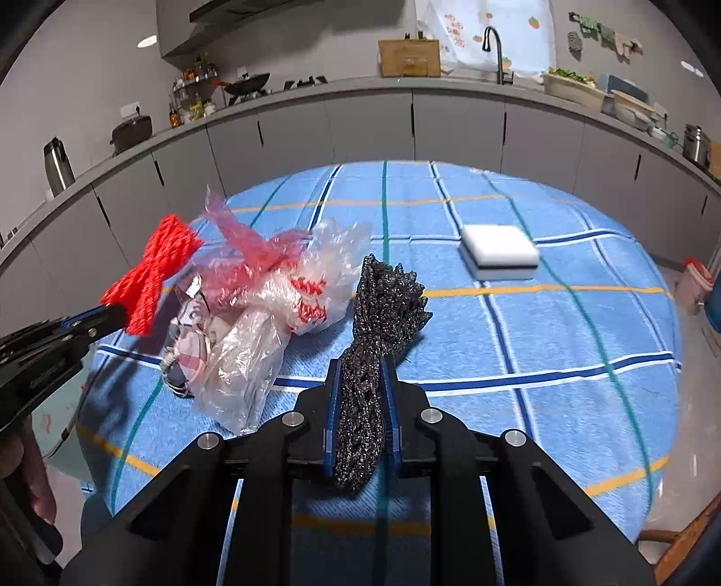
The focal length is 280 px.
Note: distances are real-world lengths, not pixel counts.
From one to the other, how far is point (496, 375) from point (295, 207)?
0.959 ft

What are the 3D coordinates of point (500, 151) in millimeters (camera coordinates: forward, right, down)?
(1048, 671, -673)

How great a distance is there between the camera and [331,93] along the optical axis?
1.072 m

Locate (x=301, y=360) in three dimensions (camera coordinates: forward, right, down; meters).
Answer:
(0.171, -0.035, 0.041)

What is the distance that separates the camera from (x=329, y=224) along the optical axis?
0.690 feet

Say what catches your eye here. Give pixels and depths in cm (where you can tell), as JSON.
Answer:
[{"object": "black foam net", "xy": [379, 316]}, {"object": "white sponge block", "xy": [498, 253], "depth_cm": 19.5}]

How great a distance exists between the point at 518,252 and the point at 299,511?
0.738 ft

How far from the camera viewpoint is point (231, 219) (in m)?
0.131

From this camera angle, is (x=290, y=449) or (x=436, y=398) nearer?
(x=290, y=449)

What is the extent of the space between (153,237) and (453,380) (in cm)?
25.5

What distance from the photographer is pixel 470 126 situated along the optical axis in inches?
39.99

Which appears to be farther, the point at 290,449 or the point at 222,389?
the point at 222,389

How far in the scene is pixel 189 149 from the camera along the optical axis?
125.8cm

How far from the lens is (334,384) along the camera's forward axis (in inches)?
3.81

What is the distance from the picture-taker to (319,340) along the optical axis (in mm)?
181

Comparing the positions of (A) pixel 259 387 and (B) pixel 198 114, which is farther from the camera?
(B) pixel 198 114

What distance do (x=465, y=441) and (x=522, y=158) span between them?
1.404 meters

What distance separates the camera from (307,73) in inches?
56.16
